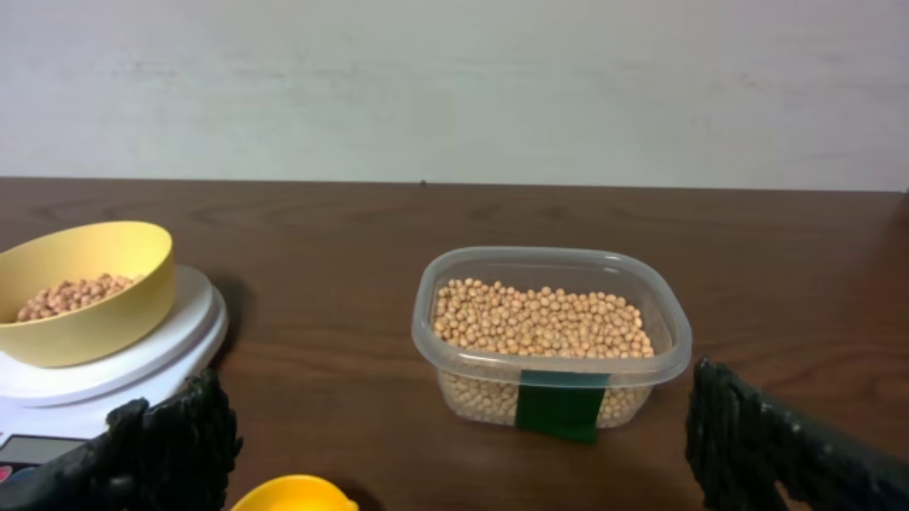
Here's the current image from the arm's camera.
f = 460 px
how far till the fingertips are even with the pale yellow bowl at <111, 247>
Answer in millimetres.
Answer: 236 mm.
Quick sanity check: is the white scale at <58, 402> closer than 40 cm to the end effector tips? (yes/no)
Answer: Yes.
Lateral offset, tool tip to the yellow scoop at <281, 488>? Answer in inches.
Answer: Left 3.2 in.
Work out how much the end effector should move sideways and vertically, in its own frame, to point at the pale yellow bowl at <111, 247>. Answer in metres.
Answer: Left 0.253 m, down 0.066 m.
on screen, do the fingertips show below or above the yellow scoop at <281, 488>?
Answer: Above.
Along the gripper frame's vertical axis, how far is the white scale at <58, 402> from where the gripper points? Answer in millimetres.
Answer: Down 123 mm.
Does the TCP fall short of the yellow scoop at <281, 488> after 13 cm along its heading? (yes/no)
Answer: No.
